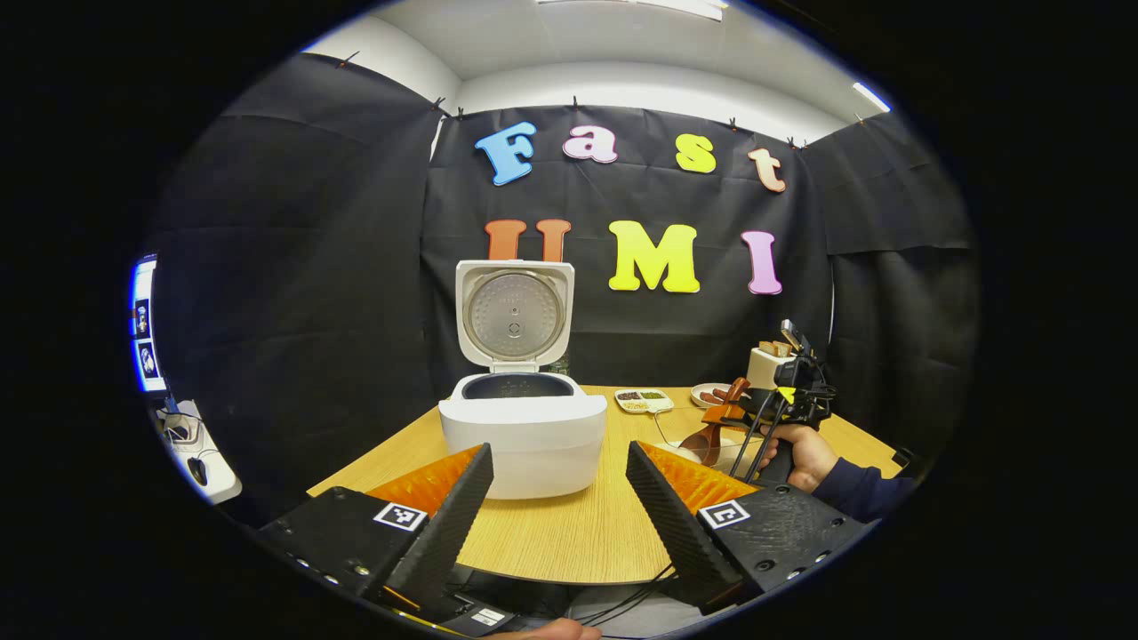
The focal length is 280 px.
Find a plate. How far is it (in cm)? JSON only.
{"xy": [705, 388], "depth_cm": 78.9}
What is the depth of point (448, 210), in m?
0.924
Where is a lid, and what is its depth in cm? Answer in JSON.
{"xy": [511, 292], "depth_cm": 51.4}
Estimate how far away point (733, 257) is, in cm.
89.1
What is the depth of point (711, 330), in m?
0.936
